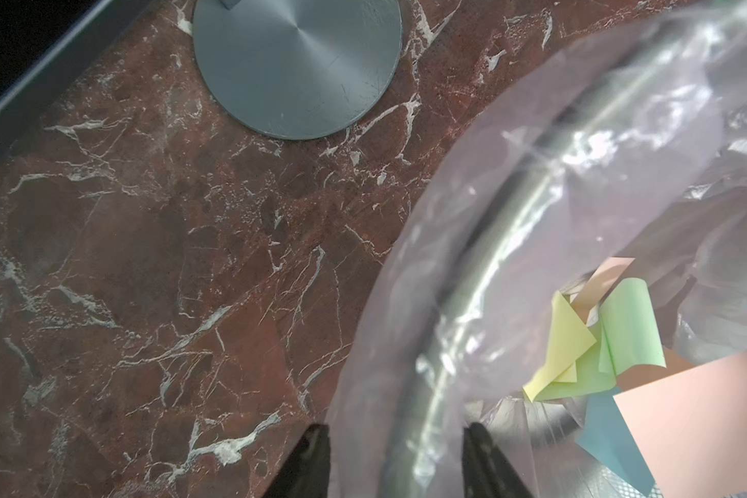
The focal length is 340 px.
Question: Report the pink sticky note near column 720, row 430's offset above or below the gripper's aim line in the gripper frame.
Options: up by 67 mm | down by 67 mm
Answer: down by 67 mm

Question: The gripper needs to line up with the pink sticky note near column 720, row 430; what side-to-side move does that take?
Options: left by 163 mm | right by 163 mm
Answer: right by 163 mm

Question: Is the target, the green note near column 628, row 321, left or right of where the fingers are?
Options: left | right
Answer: right

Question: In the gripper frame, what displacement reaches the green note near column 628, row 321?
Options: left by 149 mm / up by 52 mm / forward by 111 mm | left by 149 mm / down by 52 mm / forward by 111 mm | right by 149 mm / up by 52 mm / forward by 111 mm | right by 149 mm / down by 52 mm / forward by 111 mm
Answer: right by 149 mm / down by 52 mm / forward by 111 mm

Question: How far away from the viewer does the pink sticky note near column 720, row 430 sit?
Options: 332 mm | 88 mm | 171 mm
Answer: 171 mm

